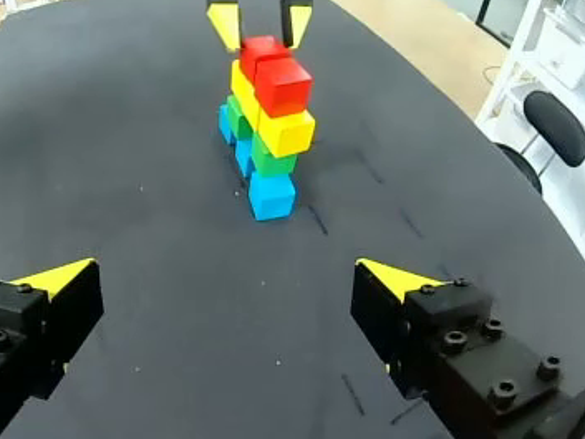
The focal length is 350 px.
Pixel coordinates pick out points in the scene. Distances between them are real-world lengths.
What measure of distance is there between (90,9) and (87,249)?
504 mm

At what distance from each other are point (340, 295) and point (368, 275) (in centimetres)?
17.5

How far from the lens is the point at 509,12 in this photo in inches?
108.22

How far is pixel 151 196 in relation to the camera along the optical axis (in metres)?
0.291

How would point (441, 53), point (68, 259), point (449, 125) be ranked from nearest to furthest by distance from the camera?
point (68, 259), point (449, 125), point (441, 53)

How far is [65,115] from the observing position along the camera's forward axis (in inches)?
12.73

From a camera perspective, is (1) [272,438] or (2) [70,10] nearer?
(1) [272,438]

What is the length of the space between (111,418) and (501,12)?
13.782ft

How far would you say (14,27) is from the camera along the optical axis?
41.3 cm

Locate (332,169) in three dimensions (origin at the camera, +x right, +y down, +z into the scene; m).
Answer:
(0.040, -0.049, 0.346)

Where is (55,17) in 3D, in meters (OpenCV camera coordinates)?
(-0.425, -0.349, 0.446)

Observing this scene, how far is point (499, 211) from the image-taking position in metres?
0.352

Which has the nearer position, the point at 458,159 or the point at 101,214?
the point at 101,214

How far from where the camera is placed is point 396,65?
49.4 cm

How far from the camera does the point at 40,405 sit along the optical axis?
173 millimetres

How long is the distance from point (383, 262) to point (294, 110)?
0.149m

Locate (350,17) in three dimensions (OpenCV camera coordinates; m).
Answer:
(0.122, -0.373, 0.578)

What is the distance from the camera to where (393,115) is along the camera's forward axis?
41.6 centimetres

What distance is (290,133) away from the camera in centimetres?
24.5

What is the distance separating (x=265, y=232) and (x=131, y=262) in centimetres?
11.2

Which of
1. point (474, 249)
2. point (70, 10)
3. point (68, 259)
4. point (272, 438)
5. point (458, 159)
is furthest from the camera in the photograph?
point (70, 10)

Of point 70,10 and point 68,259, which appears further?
point 70,10

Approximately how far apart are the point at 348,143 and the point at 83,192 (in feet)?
0.899
